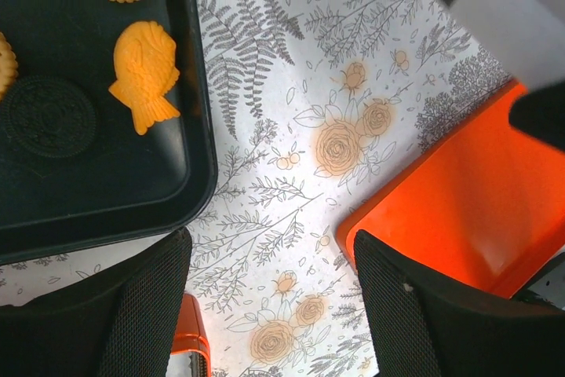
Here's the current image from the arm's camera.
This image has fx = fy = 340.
Operator: Imagine arms parked at each side of the frame. Which arm, left or right, would need to stretch more to reach the fish-shaped cookie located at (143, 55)?
Robot: right
Operator: Sweeping left in the camera image, does the gripper travel toward or away from the fish-shaped cookie?
Robot: toward
Operator: Suppose the black tray located at (35, 207) gets flicked horizontally so it crosses the whole picture before leaving. Does it go right or left?
Robot: right
